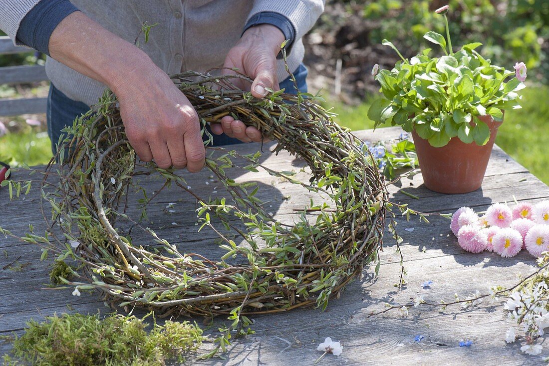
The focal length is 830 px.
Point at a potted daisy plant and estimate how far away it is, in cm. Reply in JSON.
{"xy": [448, 108], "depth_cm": 113.8}
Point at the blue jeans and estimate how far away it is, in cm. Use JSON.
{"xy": [72, 110], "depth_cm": 139.6}
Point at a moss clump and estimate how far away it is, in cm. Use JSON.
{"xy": [103, 342], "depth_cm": 88.4}
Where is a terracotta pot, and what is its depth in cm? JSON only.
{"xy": [455, 162], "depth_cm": 118.9}
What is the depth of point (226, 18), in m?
1.35
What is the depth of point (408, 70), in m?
1.16
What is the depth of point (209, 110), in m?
1.11
